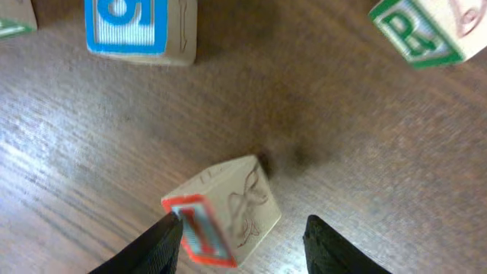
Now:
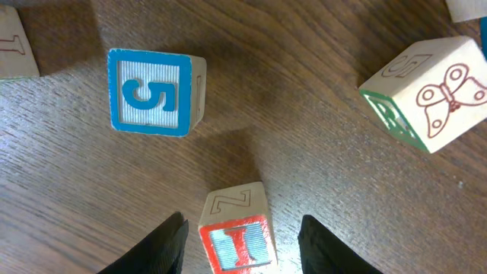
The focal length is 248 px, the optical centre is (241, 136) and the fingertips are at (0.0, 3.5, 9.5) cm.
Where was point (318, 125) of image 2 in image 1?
[323, 64]
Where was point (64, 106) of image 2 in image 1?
[58, 59]
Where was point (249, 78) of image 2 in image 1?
[242, 14]
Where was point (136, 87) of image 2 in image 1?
[112, 1]
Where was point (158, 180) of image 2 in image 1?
[149, 137]
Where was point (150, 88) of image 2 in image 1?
[126, 1]
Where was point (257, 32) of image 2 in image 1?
out of view
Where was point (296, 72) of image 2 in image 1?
[293, 3]
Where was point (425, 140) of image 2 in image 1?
[458, 40]
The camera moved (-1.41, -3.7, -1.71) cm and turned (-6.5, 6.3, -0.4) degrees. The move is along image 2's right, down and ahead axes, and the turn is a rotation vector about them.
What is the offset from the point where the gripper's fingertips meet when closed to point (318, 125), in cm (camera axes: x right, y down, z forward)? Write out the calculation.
In image 1: (323, 64)
Lens distortion: small
With the camera's turn undone = (323, 64) rotated by (6.5, -6.3, 0.4) degrees = (297, 36)
Parallax in y = 36 - 125 = -89 px
Pixels from centre = 36 - 136 = -100 px
Depth = (focal length * move down - pixels from centre * move ahead) / parallax = (248 * (-3.7) - (-100) * (-1.71)) / (-89) = (-917.6 - 171) / (-89) = -1088.6 / (-89) = 12.2 cm
Right of the camera = (x - centre x) * depth / focal length = (318 - 241) * 12.2 / 248 = 3.8 cm
Down from the camera = (y - centre y) * depth / focal length = (125 - 136) * 12.2 / 248 = -0.5 cm
Offset = (right, down, depth) - fingertips = (3.8, -0.5, 12.2) - (0.0, 3.5, 9.5) = (3.8, -4.0, 2.7) cm
Between the fingers? no
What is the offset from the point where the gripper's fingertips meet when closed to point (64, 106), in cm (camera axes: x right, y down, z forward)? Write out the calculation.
In image 1: (58, 59)
Lens distortion: small
With the camera's turn undone = (58, 59) rotated by (6.5, -6.3, 0.4) degrees = (2, 16)
Parallax in y = 16 - 106 = -90 px
Pixels from centre = 16 - 136 = -120 px
Depth = (focal length * move down - pixels from centre * move ahead) / parallax = (248 * (-3.7) - (-120) * (-1.71)) / (-90) = (-917.6 - 205.2) / (-90) = -1122.8 / (-90) = 12.5 cm
Right of the camera: about -9.1 cm
Down from the camera: about -1.5 cm
Offset = (right, down, depth) - fingertips = (-9.1, -1.5, 12.5) - (0.0, 3.5, 9.5) = (-9.1, -5.0, 3.0) cm
Between the fingers? no
